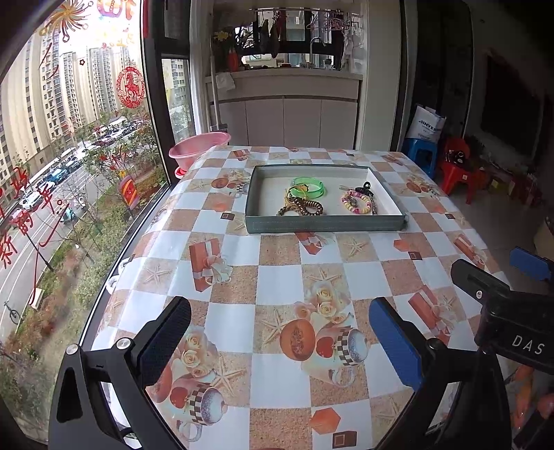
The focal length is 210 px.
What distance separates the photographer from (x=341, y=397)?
0.570 ft

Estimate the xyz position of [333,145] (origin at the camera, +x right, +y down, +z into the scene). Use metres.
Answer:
(0.450, -0.759, 1.632)

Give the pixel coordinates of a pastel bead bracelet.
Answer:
(357, 203)

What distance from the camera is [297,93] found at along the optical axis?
1330 millimetres

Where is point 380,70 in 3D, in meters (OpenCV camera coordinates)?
(0.712, -1.174, 1.038)

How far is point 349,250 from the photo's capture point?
1.101 feet

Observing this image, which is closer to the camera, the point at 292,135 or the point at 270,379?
the point at 270,379

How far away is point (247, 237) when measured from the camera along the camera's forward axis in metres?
0.36

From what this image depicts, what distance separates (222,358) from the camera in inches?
8.33

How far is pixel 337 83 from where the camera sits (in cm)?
124.9

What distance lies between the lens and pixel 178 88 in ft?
3.83

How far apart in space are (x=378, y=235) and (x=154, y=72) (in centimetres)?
139.3

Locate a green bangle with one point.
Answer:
[311, 186]

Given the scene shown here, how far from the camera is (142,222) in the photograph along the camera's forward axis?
1.03m

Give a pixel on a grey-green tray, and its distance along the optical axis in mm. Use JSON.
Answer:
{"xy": [322, 224], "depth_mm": 356}

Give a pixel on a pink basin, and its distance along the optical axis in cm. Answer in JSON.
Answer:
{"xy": [199, 147], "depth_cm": 128.0}

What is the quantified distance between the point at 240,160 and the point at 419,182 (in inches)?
21.14

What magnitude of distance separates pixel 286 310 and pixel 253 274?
0.247 feet

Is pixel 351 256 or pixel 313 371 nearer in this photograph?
pixel 313 371

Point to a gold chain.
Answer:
(303, 207)

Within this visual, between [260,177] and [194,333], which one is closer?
[194,333]

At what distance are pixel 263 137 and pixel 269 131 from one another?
0.07m
